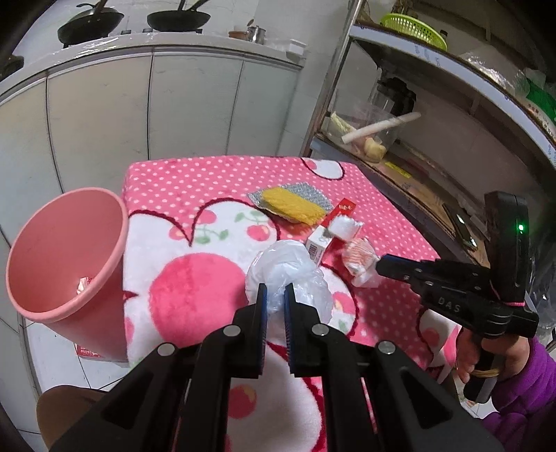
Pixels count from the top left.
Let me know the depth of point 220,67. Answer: Around 633 mm.
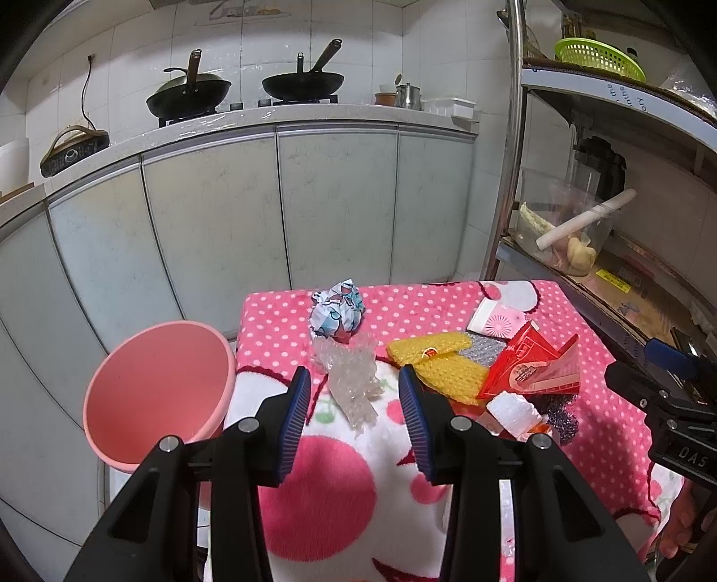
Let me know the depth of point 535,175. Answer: Around 419 mm.
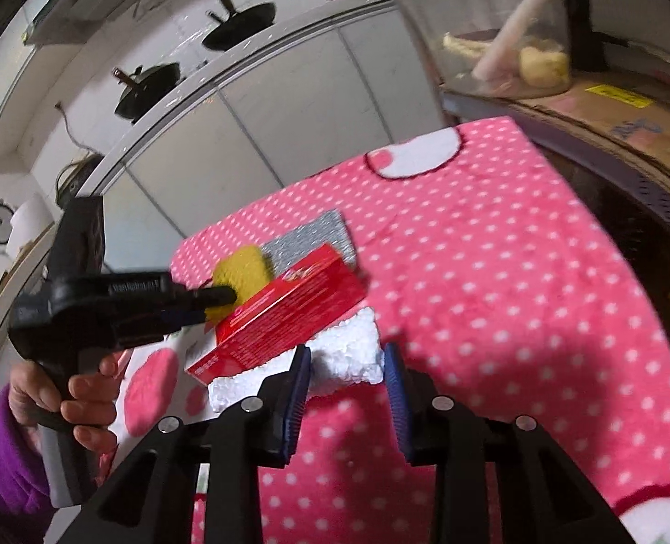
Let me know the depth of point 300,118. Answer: Around 763 mm.
